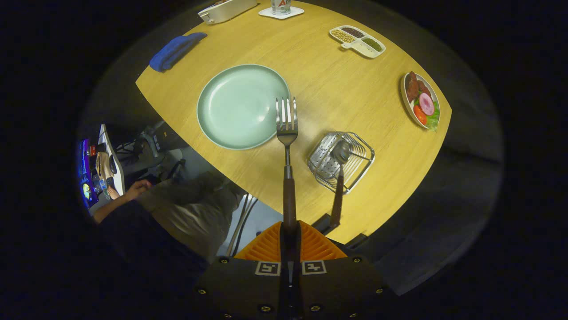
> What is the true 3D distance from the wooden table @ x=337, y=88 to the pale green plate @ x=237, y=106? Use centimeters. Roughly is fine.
22
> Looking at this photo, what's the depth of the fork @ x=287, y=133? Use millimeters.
180
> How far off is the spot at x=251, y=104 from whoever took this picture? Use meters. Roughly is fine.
0.27
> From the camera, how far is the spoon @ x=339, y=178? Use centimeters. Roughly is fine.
23
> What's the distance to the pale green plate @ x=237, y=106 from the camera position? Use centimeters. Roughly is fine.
27
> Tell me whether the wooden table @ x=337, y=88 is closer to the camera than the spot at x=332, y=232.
yes
